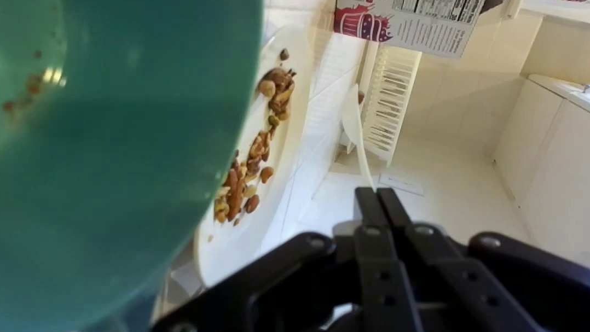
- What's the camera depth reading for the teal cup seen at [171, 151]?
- 125 millimeters from the camera.
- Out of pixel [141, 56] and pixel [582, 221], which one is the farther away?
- I think pixel [582, 221].
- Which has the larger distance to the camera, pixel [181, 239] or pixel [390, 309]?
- Pixel [181, 239].
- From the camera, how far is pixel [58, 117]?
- Pixel [58, 117] sits about 123 millimeters away.
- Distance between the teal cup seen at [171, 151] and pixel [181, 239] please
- Straight line: 28 millimeters.
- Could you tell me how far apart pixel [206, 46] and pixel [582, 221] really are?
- Straight line: 818 millimeters.
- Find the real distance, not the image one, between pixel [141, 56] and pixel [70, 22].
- 21 millimeters
